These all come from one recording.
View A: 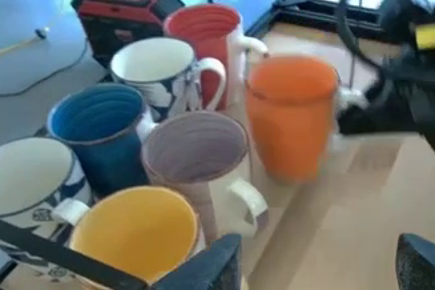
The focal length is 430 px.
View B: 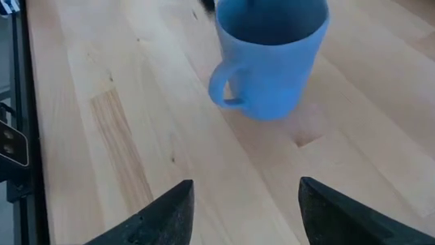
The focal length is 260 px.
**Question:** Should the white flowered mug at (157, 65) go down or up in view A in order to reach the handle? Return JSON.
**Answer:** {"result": "down"}

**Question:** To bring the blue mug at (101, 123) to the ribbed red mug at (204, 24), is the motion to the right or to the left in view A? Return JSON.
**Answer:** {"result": "right"}

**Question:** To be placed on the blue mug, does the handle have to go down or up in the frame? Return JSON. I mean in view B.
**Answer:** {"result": "up"}

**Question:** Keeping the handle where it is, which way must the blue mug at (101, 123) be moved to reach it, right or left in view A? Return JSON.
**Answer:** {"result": "right"}

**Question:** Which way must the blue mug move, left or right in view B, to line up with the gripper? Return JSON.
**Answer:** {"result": "left"}

